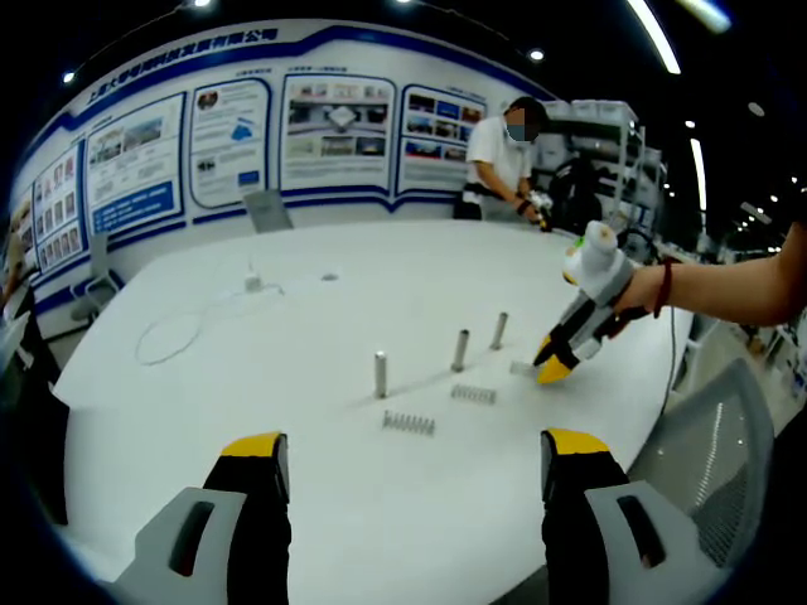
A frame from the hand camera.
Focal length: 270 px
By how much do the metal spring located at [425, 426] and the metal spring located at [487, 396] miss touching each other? Approx. 47 millimetres.
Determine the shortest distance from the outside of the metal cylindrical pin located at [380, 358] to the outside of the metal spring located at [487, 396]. Approx. 76 millimetres.
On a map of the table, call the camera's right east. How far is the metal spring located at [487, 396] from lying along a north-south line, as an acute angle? Approx. 76°.
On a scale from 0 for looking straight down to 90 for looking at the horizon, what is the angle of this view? Approx. 62°.
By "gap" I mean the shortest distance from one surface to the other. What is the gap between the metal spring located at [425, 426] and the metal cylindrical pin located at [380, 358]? Approx. 23 millimetres.
